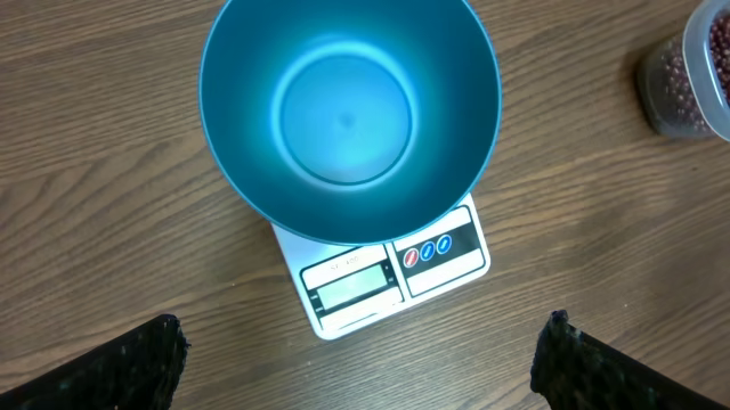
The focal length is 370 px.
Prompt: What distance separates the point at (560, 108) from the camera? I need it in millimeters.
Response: 331 millimeters

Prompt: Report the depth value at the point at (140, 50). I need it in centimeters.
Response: 28.4 centimeters

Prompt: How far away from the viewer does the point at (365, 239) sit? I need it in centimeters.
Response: 20.4 centimeters

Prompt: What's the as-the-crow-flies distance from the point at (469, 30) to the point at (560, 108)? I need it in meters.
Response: 0.163 meters

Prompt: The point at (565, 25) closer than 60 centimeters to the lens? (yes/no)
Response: yes

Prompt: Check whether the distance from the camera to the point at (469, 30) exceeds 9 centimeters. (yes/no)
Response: yes

